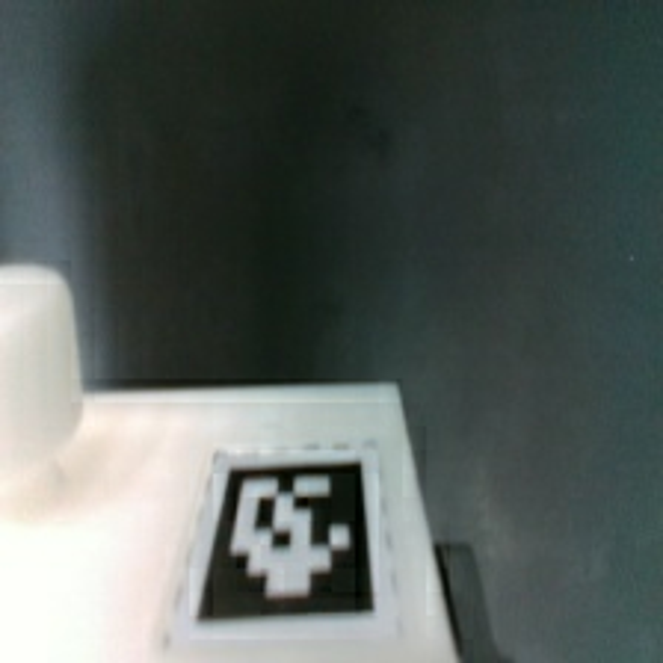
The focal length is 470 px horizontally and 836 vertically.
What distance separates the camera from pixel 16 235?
130 millimetres

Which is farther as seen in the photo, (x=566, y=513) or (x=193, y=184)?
(x=566, y=513)

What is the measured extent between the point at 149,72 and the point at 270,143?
3.3 cm

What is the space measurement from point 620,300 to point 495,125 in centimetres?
5.0

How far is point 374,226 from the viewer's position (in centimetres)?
13.3

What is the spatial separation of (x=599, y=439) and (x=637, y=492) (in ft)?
0.061

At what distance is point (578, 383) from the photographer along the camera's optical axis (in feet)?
0.473

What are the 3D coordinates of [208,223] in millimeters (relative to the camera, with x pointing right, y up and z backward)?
(-36, 16, -131)

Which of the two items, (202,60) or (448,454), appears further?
(448,454)

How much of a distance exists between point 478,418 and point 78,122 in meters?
0.124

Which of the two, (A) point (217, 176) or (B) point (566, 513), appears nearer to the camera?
(A) point (217, 176)

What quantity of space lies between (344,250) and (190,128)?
46mm

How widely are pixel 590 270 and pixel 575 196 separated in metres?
0.014

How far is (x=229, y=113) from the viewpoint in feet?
0.415

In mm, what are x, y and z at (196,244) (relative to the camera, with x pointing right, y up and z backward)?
(-39, 13, -132)

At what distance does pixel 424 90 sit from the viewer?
12.7 cm

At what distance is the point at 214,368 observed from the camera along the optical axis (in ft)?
0.457

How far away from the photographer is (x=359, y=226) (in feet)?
0.437

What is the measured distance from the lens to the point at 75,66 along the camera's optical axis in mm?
123

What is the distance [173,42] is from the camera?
0.123 m

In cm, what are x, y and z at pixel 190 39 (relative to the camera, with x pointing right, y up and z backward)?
(-3.8, 4.2, -12.3)
